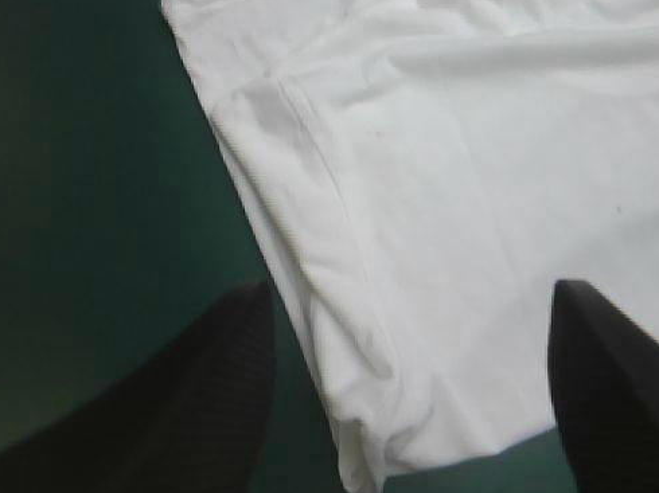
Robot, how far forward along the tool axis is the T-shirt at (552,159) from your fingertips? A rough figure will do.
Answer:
11in
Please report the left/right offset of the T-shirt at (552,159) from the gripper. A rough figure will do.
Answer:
4in right
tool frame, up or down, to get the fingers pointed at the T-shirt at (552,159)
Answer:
down
